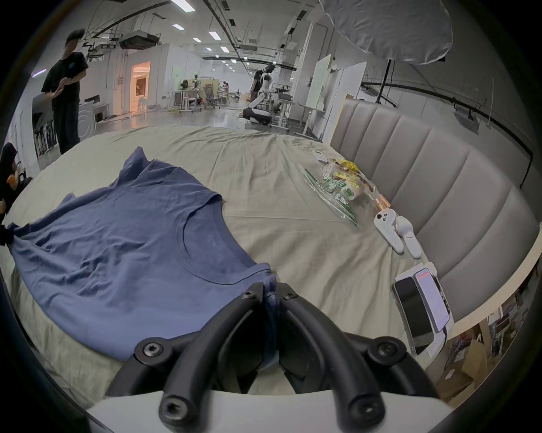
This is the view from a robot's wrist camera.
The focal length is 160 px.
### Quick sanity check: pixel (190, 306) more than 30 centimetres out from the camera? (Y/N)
N

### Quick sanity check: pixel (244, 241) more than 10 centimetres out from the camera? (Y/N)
Y

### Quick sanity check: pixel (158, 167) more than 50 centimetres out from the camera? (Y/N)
N

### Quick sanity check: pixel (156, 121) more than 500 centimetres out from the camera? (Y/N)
N

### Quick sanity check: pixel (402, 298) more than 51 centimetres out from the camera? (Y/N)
N

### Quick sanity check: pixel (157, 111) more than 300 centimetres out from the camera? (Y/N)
Y

